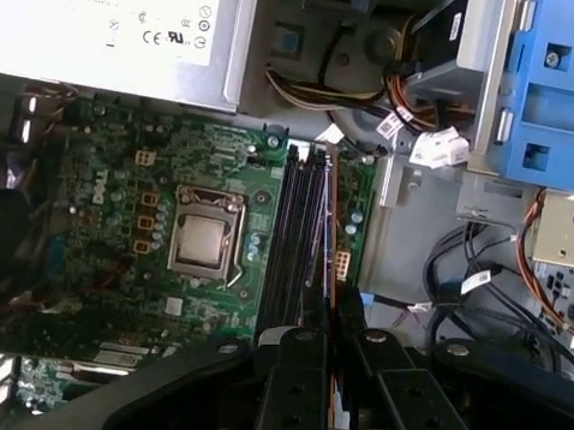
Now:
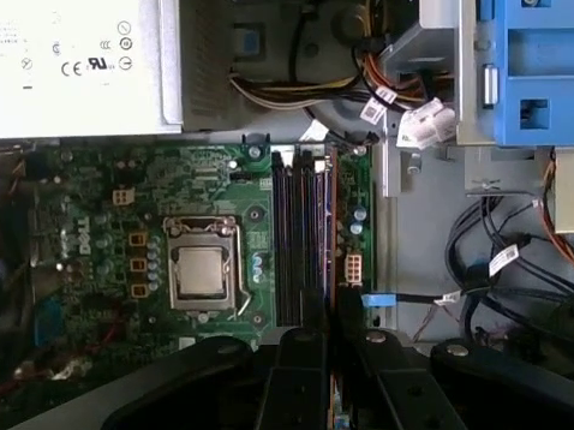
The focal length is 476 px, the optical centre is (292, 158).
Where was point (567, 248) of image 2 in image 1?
[534, 282]
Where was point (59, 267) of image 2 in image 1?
[72, 210]
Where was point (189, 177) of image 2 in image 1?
[208, 152]
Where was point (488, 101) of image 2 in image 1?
[499, 138]
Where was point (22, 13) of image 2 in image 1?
out of view
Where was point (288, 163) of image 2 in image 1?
[303, 158]
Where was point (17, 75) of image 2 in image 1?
[103, 32]
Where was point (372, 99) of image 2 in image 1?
[391, 116]
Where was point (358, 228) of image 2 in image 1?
[352, 229]
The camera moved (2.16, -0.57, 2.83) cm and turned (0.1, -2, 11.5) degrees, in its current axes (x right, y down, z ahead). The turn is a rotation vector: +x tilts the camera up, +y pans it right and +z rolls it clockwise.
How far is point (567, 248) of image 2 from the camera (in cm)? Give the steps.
In image 1: (534, 282)
Lens distortion: small
Without the rotation = (534, 282) rotated by (-0.1, 2, -11.5) degrees = (576, 232)
Disparity in y = 232 - 248 = -16 px
Pixels from centre = 232 - 158 = 74 px
Depth = (focal length * move down - pixels from centre * move ahead) / disparity = (476 * (-0.57) - 74 * 2.83) / (-16) = (-271.32 - 209.42) / (-16) = -480.74 / (-16) = 30.0 cm
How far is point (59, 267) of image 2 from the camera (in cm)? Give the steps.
In image 1: (72, 210)
Lens distortion: small
Without the rotation = (72, 210) rotated by (-0.1, 2, -11.5) degrees = (106, 251)
Disparity in x = 106 - 59 = 47 px
Pixels from centre = 106 - 292 = -186 px
Depth = (focal length * move right - pixels from centre * move ahead) / disparity = (476 * 2.16 - (-186) * 2.83) / 47 = (1028.16 - (-526.38)) / 47 = 1554.54 / 47 = 33.1 cm
